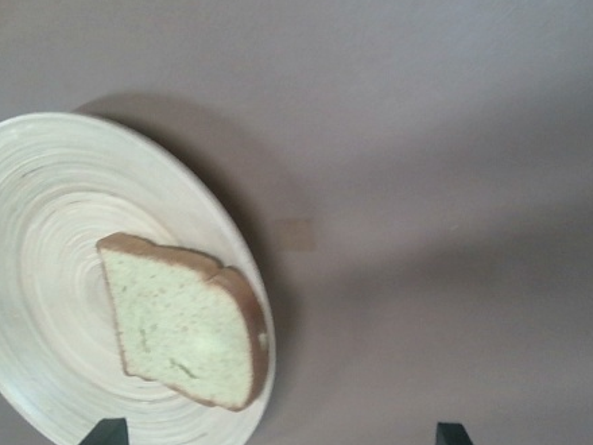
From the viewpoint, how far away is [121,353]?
1.355 ft

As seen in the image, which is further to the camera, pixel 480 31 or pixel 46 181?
pixel 46 181

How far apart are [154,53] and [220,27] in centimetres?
5.3

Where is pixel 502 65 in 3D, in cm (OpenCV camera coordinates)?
(11.2, -8.5, 28.1)

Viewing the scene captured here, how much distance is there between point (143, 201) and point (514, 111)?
0.248m

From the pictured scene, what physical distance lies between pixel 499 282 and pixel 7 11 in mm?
392

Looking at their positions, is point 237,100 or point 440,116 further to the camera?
point 237,100

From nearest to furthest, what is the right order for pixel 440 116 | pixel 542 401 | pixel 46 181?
pixel 440 116 → pixel 542 401 → pixel 46 181

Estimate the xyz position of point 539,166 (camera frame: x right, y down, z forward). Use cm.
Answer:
(13.7, -3.2, 28.8)

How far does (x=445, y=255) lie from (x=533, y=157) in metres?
0.078

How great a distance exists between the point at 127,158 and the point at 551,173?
0.861 ft

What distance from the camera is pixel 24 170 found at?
392 millimetres

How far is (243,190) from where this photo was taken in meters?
0.363

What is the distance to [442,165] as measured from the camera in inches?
12.13

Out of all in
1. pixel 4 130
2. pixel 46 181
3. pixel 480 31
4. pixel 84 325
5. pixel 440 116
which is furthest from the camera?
pixel 84 325

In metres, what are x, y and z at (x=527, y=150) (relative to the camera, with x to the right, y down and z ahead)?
(0.130, -0.040, 0.288)

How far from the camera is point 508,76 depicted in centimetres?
28.1

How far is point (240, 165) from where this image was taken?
0.359 meters

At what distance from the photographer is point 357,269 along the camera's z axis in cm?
34.8

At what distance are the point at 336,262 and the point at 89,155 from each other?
0.184 m

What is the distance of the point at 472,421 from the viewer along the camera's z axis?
35.0 centimetres

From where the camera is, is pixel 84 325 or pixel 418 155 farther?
pixel 84 325

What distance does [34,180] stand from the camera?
39.6cm
